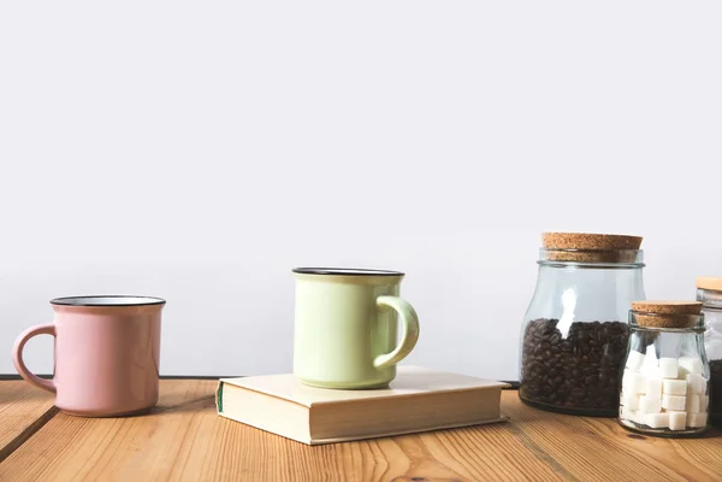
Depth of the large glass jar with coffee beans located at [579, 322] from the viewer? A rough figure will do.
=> 1.02m
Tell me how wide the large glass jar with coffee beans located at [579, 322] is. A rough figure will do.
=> 0.08m
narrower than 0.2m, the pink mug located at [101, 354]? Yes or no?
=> yes
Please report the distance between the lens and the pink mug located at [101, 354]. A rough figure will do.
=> 0.96m
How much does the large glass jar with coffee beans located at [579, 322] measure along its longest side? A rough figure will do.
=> 0.14m
